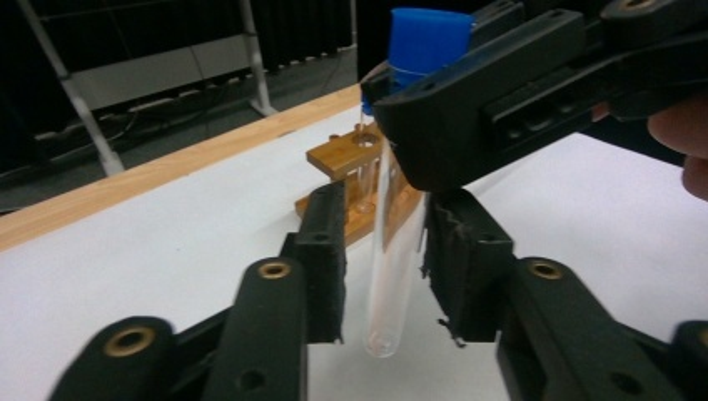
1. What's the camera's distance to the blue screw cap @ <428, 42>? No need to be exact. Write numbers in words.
eight centimetres
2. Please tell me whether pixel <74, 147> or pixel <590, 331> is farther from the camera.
pixel <74, 147>
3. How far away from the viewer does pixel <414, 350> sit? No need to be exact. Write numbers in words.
twenty-four centimetres
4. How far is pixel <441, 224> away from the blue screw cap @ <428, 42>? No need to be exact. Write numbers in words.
four centimetres
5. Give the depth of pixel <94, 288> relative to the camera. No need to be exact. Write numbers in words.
twenty-nine centimetres
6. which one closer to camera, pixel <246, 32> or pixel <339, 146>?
pixel <339, 146>
